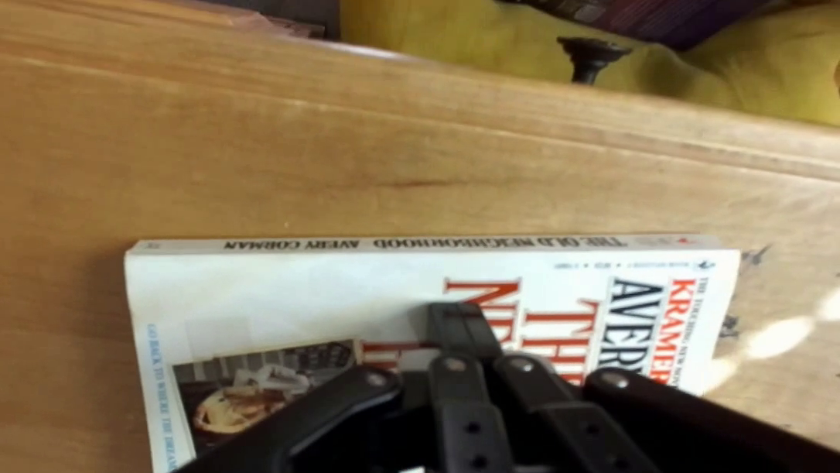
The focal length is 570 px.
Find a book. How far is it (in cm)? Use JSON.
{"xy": [594, 300], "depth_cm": 17.1}
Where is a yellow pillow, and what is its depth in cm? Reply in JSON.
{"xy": [759, 70], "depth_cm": 40.2}
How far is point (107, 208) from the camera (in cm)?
17.1
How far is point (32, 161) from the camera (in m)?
0.16
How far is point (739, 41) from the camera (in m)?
0.41
